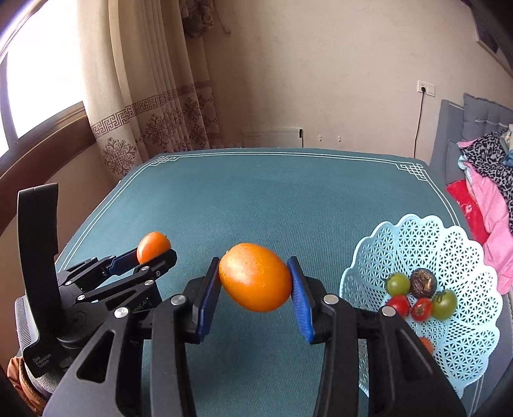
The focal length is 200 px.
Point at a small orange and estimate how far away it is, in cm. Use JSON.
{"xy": [253, 275], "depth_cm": 9.4}
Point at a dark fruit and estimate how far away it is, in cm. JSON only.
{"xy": [417, 277], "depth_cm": 15.2}
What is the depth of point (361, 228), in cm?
24.9
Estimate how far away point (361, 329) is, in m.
0.061
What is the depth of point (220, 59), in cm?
100.6
